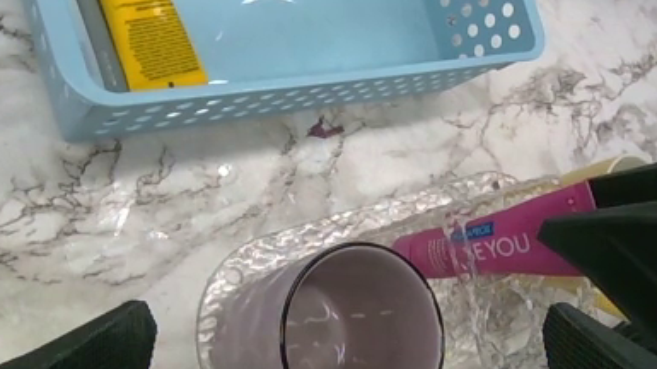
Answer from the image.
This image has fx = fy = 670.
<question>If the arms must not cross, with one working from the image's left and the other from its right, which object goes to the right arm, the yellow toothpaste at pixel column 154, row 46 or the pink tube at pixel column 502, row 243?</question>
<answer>the pink tube</answer>
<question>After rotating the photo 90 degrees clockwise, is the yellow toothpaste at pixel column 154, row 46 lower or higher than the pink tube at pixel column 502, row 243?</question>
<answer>higher</answer>
